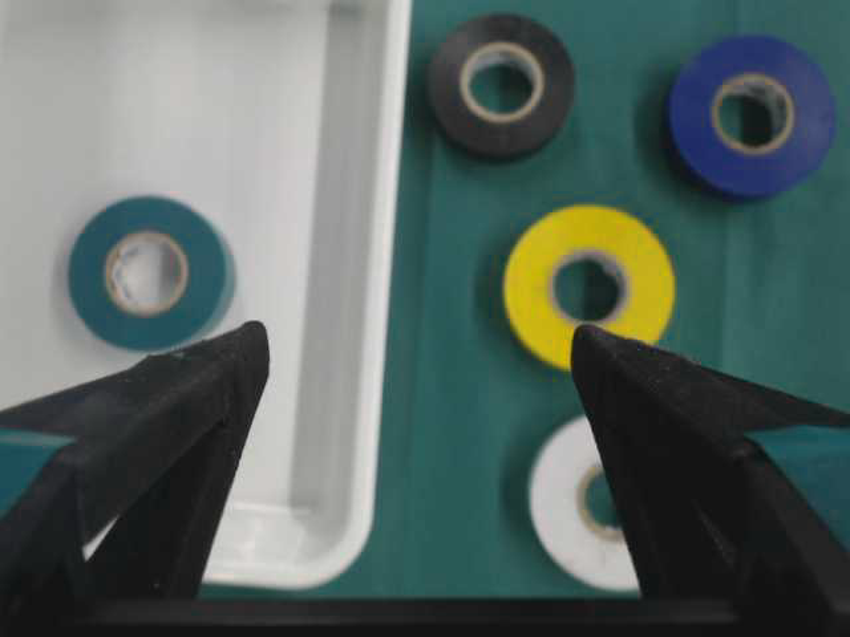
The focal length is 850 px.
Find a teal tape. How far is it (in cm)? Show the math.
Location: (195, 312)
Edges: (76, 309), (220, 238)
Span in pixels = √((220 − 76)² + (309 − 238)²) = 161 px
Real span ≈ 7.2 cm
Distance = focal length × real span ÷ span in pixels = 850 × 7.2 ÷ 161 = 38.0 cm
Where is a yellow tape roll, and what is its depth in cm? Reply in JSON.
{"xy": [577, 232], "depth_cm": 38.1}
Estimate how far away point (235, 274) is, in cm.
39.8
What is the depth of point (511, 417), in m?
0.39
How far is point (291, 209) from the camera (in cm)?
40.4
